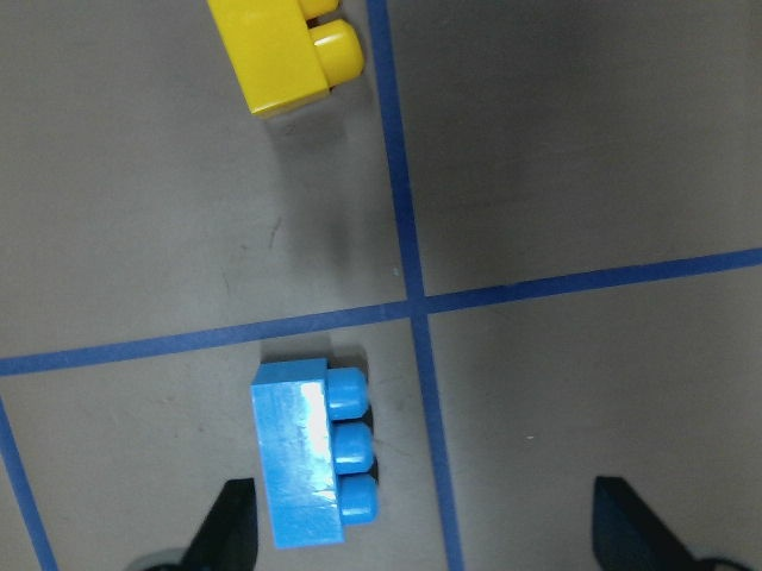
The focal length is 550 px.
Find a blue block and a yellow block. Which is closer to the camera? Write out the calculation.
Blue block: pixel (316, 452), depth ≈ 27.7 cm
Yellow block: pixel (289, 62), depth ≈ 23.6 cm
Comparison: 23.6 < 27.7
Closer: yellow block
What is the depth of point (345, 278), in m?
0.288
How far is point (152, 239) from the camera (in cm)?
27.8
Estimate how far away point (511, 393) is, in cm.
30.6
